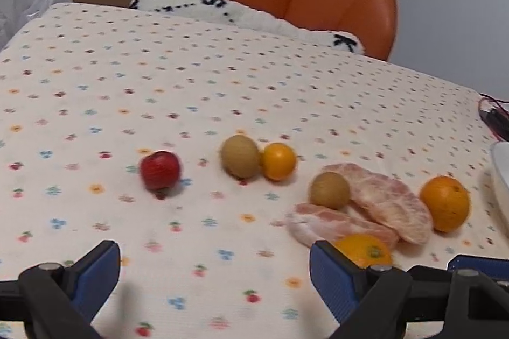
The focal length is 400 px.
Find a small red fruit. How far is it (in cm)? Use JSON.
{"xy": [159, 168], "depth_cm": 22.1}
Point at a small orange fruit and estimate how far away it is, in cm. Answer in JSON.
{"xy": [443, 195], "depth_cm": 25.2}
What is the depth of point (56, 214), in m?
0.197
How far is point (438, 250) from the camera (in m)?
0.247
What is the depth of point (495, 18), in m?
1.035
